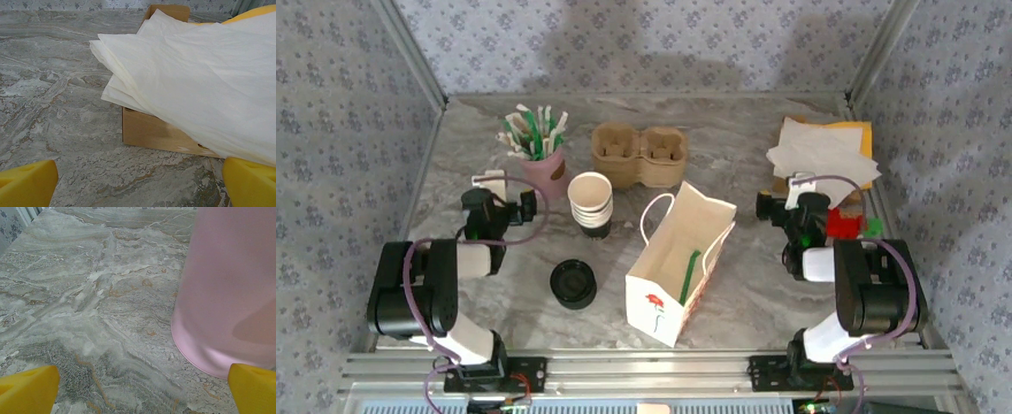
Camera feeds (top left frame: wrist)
[request] depth of the surface at [38, 37]
(in inches) Answer in JSON.
[reply] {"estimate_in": 11.4}
[request] how far is the surface at [234, 98] from the cardboard box at [155, 131] in real life
(in inches) Answer in JSON.
[reply] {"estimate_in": 3.0}
[request] Of the two, the surface at [234, 98] and the surface at [242, 184], which is closest to the camera? Answer in JSON.
[reply] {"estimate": "surface at [242, 184]"}
[request] I need to know if the cardboard box at [155, 131] is closer than 2.9 inches to the camera. Answer in JSON.
[reply] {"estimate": false}
